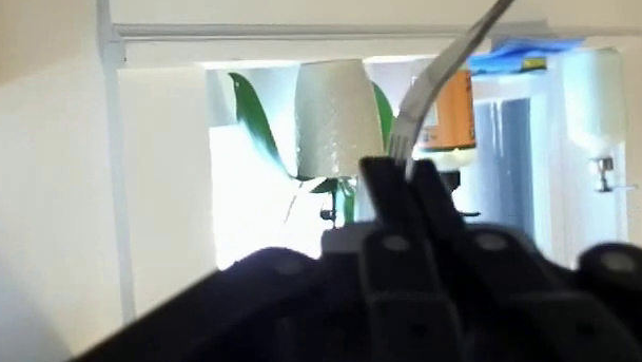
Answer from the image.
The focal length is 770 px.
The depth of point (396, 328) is 10.0cm.
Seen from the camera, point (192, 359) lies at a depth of 9.9cm.
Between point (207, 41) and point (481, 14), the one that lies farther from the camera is point (481, 14).
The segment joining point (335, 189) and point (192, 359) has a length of 62.2cm.
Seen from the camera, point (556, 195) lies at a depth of 115.4cm.
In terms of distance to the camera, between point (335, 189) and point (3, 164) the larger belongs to point (335, 189).
